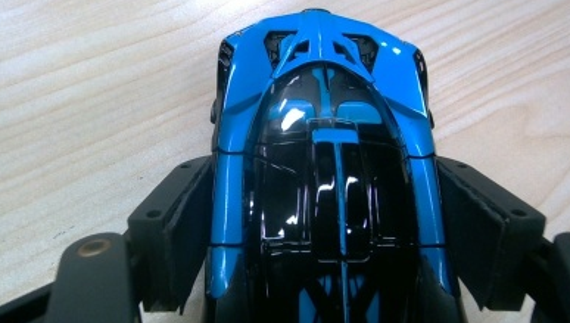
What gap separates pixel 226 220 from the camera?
0.080 meters

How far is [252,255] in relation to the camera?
3.03 inches

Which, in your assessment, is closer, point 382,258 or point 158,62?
point 382,258

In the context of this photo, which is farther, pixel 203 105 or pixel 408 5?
pixel 408 5

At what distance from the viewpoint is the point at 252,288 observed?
0.245 ft

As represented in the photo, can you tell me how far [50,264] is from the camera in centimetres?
10.1

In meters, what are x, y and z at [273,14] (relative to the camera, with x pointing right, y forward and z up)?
(-0.005, 0.139, 0.065)

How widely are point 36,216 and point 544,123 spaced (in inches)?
7.38

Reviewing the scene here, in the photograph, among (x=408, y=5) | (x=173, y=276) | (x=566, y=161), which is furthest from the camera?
(x=408, y=5)

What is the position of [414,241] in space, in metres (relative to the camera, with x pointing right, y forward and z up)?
(0.031, 0.077, -0.019)

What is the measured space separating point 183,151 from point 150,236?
2.14 inches

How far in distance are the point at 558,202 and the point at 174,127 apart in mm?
141

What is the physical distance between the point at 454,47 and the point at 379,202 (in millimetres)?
96

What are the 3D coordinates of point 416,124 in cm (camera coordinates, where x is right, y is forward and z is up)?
(3.5, 8.4, 1.0)

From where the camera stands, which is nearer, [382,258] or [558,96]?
[382,258]

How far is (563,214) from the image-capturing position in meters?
0.110

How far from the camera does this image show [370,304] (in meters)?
0.073

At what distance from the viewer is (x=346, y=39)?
9.5 cm

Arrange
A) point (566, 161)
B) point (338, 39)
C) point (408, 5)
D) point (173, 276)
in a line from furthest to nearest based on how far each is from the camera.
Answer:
point (408, 5), point (566, 161), point (338, 39), point (173, 276)

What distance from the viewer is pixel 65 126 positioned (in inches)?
4.62

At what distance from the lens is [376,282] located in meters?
0.074

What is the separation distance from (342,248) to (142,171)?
7.5cm
